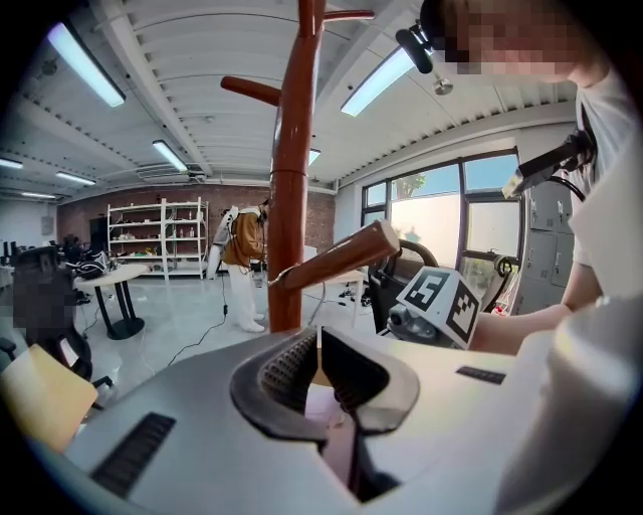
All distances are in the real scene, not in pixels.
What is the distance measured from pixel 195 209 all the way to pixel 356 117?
14.233ft

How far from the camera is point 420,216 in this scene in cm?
282.7

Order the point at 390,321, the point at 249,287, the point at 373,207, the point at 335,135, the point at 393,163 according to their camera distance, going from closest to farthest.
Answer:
1. the point at 390,321
2. the point at 249,287
3. the point at 335,135
4. the point at 393,163
5. the point at 373,207

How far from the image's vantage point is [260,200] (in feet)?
13.941

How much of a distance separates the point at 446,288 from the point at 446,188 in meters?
3.282

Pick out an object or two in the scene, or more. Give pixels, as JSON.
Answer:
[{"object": "peg", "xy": [337, 255]}, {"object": "wire hook", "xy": [279, 278]}]

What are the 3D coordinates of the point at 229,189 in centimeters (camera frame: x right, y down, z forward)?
(-271.0, -195.2, 384.4)

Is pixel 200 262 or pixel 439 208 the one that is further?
pixel 200 262

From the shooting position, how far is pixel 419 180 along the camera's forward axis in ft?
9.037

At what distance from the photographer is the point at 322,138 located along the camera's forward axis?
8.150ft

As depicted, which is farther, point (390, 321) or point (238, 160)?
point (238, 160)

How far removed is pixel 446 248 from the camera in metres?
2.335

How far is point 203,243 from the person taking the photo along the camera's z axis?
3.645m

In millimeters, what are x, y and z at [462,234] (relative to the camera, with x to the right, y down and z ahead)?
(2338, -358, 1996)

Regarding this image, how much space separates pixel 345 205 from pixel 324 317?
3626 mm

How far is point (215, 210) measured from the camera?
3761mm

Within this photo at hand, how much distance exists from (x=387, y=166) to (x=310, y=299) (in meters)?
3.315

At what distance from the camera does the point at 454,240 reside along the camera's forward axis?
2184mm
